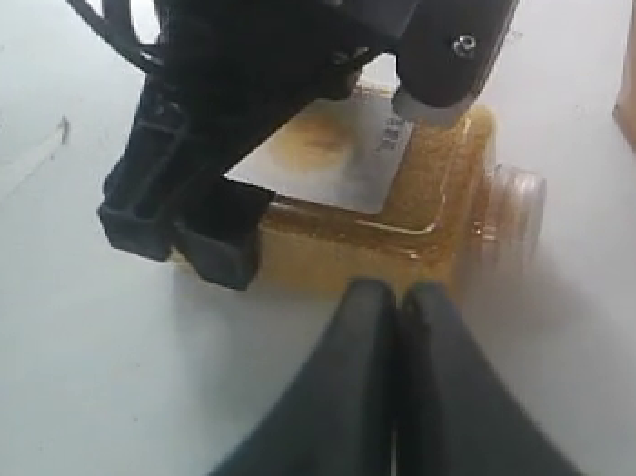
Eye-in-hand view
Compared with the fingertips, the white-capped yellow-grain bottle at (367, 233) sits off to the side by 0.8 cm left.
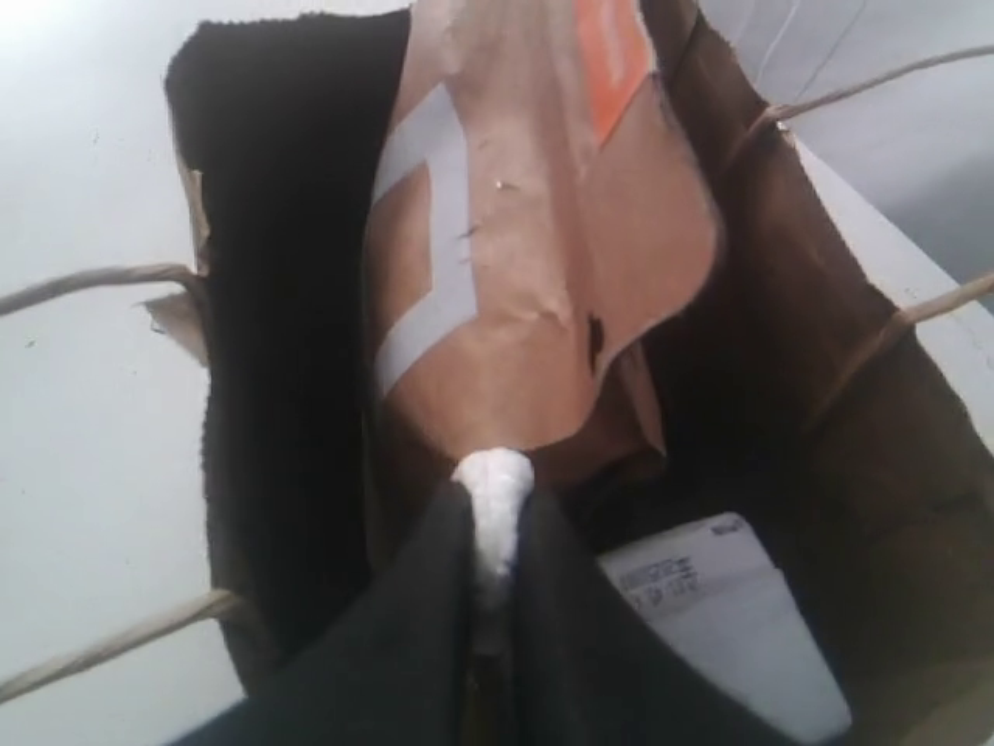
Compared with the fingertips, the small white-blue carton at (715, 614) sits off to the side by 4.1 cm right.
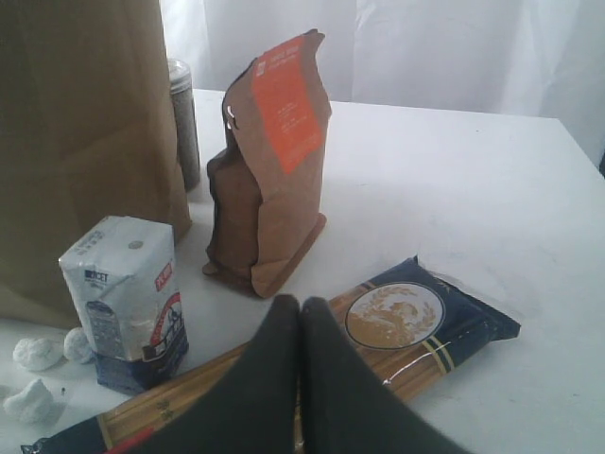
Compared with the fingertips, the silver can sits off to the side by 11.2 cm left.
